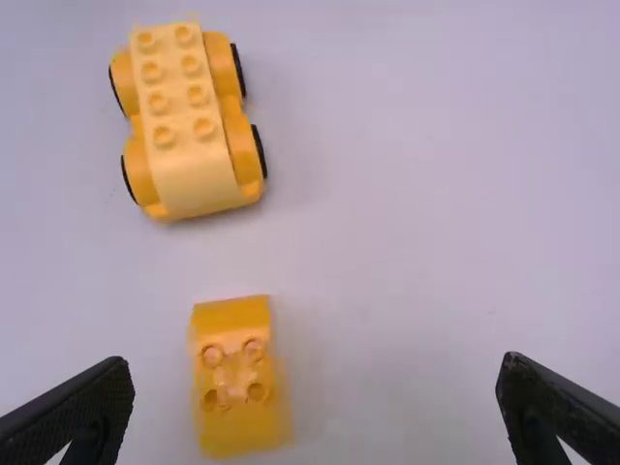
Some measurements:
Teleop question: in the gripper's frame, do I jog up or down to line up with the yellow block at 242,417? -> down
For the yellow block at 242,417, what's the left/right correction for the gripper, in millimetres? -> left by 26
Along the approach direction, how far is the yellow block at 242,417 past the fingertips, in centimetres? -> 2.4
